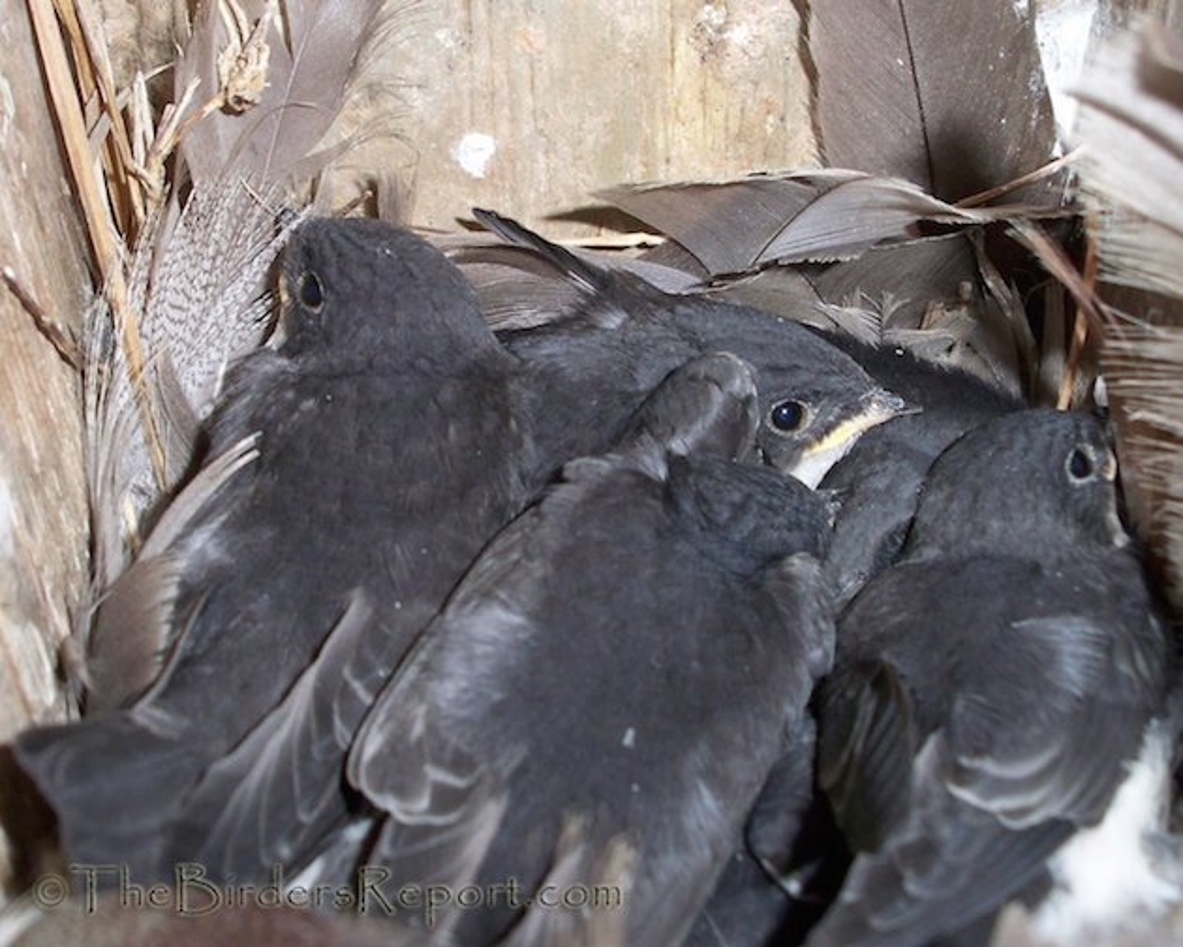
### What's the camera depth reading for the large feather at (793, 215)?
About 298 millimeters from the camera.

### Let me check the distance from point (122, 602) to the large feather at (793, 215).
It comes to 104 millimeters.

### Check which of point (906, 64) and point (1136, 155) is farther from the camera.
Farther: point (906, 64)

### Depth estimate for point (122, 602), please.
I'd estimate 249 millimeters.

